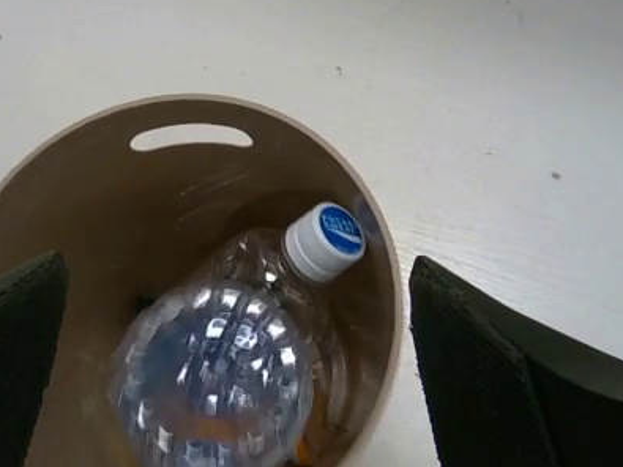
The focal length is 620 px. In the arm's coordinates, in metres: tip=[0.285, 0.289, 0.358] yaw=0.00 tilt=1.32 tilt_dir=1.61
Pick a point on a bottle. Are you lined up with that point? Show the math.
Bottle: at (224, 365)
Spot straight below the gripper: (271, 331)
Error right in the image ≈ -0.016 m
Error up in the image ≈ -0.011 m
Image right, in the arm's axes = (cos(yaw), sin(yaw)) = (cos(0.00), sin(0.00)) = (1.000, 0.000)
Image up, in the arm's axes = (-sin(yaw), cos(yaw)) = (0.000, 1.000)
Move = error right · image right + error up · image up = -0.016 · (1.000, 0.000) + (-0.011) · (0.000, 1.000) = (-0.016, -0.011) m
New position = tip + move = (0.285, 0.289) + (-0.016, -0.011) = (0.269, 0.278) m
Distance to move = √((-0.016)² + (-0.011)²) = 0.019 m
Lined up (within 0.02 m)? 0.019 < 0.02, so yes
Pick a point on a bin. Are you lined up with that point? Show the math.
Bin: at (133, 216)
Spot straight below the gripper: (271, 331)
Error right in the image ≈ -0.093 m
Error up in the image ≈ 0.092 m
Image right, in the arm's axes = (cos(yaw), sin(yaw)) = (cos(0.00), sin(0.00)) = (1.000, 0.000)
Image up, in the arm's axes = (-sin(yaw), cos(yaw)) = (0.000, 1.000)
Move = error right · image right + error up · image up = -0.093 · (1.000, 0.000) + 0.092 · (0.000, 1.000) = (-0.093, 0.092) m
New position = tip + move = (0.285, 0.289) + (-0.093, 0.092) = (0.192, 0.381) m
Distance to move = √((-0.093)² + 0.092²) = 0.131 m
Lined up (within 0.02 m)? 0.131 ≥ 0.02, so no
